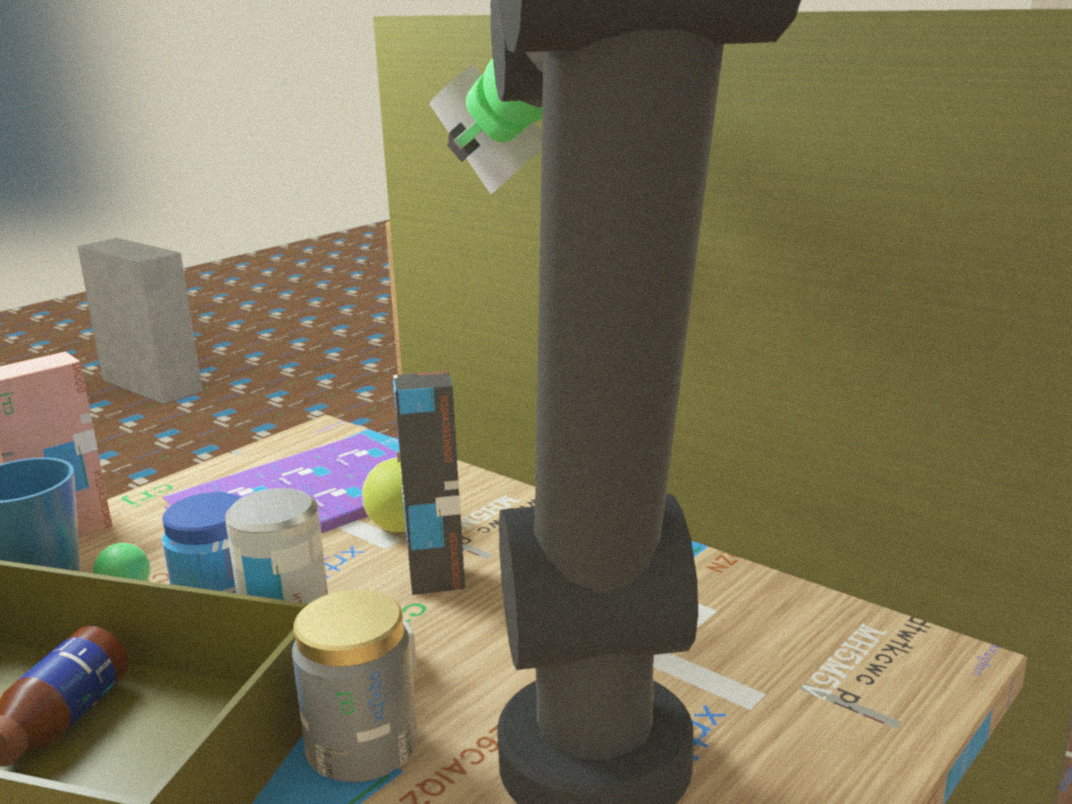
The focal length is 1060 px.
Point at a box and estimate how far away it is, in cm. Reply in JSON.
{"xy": [430, 481], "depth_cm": 85.0}
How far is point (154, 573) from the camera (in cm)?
93.2
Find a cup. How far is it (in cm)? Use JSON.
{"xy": [40, 515], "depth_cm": 84.5}
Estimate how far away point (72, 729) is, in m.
0.731
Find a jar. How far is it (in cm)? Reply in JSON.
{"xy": [355, 685], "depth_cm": 64.5}
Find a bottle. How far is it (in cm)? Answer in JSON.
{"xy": [59, 690], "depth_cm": 70.8}
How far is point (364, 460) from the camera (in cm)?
111.3
